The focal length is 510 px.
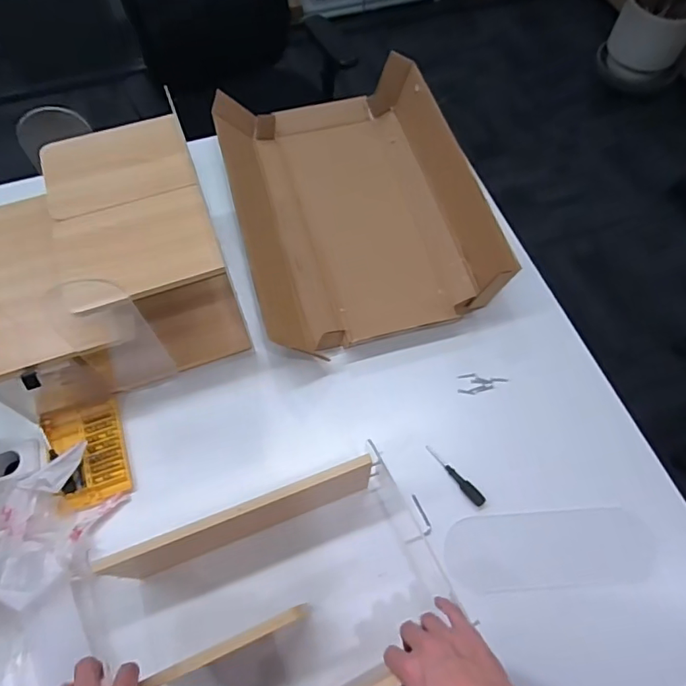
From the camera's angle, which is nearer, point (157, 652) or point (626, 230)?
point (157, 652)

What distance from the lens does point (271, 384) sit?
83.3cm

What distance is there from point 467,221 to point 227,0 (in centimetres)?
106.8

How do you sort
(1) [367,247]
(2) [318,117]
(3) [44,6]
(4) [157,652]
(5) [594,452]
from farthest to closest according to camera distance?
(3) [44,6]
(2) [318,117]
(1) [367,247]
(5) [594,452]
(4) [157,652]

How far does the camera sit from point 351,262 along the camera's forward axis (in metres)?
0.930

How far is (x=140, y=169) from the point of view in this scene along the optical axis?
2.310ft

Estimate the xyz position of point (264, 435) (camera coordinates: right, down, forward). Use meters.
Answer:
(-0.124, 0.147, 0.800)

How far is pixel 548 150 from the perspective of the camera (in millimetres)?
2054

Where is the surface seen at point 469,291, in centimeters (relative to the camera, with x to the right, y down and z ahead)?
(21.7, -8.8, 86.3)

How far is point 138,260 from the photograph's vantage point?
0.658 metres

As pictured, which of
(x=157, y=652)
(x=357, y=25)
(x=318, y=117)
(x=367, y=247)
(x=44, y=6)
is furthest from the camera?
(x=357, y=25)

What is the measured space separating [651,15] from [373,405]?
78.94 inches

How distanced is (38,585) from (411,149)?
0.957 meters

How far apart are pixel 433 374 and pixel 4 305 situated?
2.059 feet

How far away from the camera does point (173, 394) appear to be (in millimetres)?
822

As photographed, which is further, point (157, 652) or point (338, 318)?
point (338, 318)

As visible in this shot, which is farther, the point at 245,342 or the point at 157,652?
the point at 245,342

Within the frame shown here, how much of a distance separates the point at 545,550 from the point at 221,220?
0.782 meters

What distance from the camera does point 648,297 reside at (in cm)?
166.7

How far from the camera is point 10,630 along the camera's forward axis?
0.660 m

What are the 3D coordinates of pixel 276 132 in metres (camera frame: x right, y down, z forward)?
(-0.142, -0.447, 1.072)

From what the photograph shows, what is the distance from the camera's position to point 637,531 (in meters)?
0.727

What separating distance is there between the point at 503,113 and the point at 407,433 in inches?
76.84
